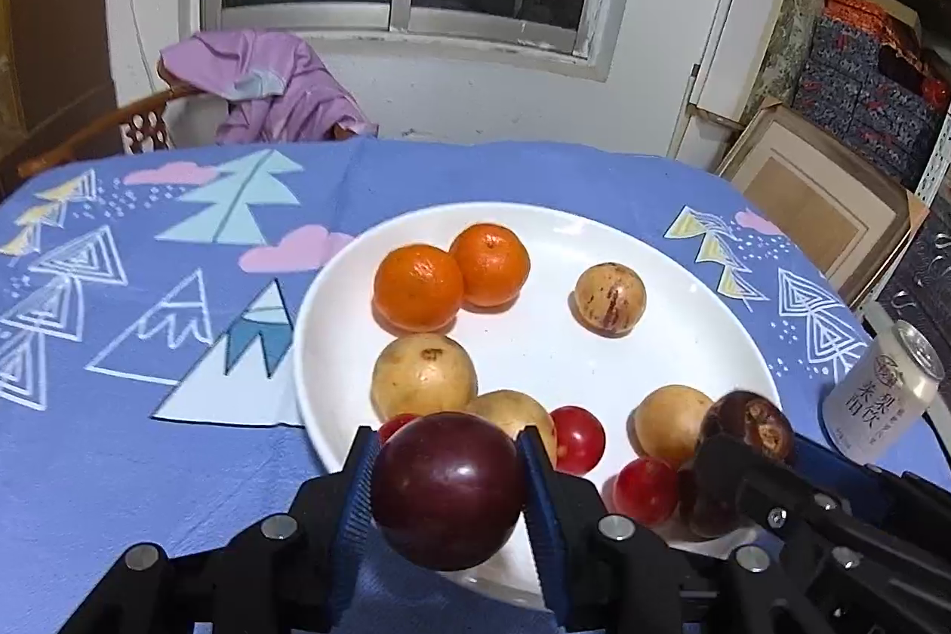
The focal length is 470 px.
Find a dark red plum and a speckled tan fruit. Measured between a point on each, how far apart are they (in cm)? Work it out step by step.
Dark red plum: pixel (450, 490), depth ≈ 9.6 cm
Speckled tan fruit: pixel (610, 299), depth ≈ 25.2 cm
Offset in the image plane ≈ 10.5 cm
Depth offset = 25.2 - 9.6 = 15.6 cm
Straight-line distance = sqrt(offset in the image plane^2 + depth offset^2) = sqrt(10.5^2 + 15.6^2) = 18.8 cm
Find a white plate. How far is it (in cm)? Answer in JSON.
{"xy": [529, 350], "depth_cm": 25.4}
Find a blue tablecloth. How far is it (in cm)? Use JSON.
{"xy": [99, 493], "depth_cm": 15.9}
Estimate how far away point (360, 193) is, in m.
0.347
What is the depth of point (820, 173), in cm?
88.9
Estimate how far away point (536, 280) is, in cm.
29.4
